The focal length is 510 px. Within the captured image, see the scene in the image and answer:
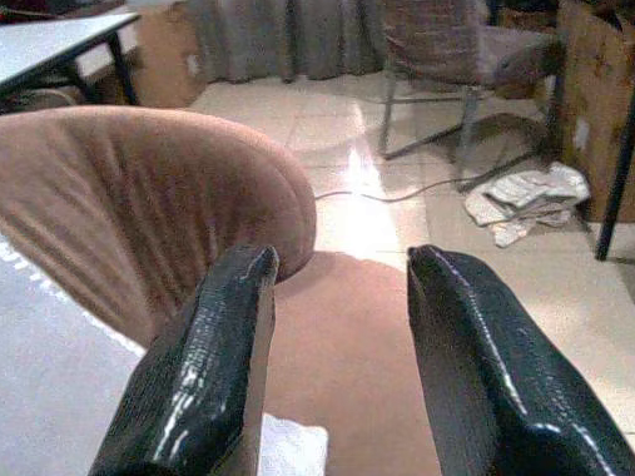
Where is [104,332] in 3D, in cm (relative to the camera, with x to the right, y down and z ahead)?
(-18.5, 8.2, 44.1)

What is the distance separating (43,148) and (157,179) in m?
0.15

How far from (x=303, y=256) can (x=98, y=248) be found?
1.077ft

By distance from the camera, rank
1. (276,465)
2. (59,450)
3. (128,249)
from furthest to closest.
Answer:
(128,249) > (276,465) > (59,450)

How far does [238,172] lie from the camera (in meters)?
0.75

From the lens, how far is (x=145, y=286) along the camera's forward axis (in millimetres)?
717

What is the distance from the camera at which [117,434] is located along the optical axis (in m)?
0.06

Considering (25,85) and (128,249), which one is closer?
(128,249)

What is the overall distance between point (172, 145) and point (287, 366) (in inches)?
13.55

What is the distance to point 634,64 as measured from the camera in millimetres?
1189

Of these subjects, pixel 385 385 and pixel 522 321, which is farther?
pixel 385 385

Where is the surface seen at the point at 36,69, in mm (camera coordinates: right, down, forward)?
(-493, -296, 866)

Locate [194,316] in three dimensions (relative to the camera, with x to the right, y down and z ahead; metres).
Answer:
(-0.017, 0.011, 0.071)

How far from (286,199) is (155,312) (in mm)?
256

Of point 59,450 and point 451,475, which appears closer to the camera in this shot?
point 451,475

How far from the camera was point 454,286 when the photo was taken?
0.264ft

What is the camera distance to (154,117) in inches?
28.58

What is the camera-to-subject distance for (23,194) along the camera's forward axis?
0.60 m

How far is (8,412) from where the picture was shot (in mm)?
328

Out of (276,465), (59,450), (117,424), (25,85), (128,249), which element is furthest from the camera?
(25,85)

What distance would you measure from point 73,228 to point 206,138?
222 millimetres

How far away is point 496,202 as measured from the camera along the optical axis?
1.51 meters

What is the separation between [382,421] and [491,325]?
0.54 m
